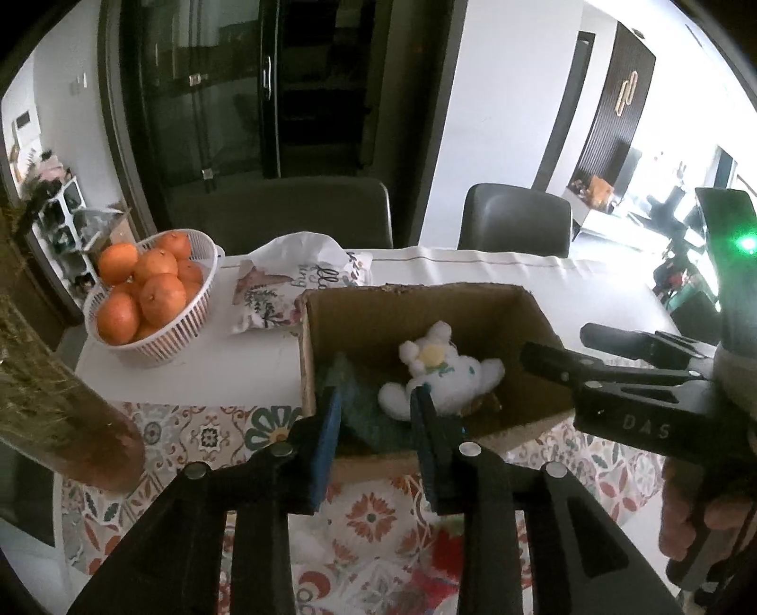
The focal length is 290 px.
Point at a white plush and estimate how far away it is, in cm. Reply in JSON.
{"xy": [455, 379], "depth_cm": 27.3}
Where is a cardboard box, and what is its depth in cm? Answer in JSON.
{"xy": [366, 323], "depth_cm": 28.7}
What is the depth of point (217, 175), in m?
1.15
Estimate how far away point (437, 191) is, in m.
1.31
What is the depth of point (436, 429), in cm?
9.8
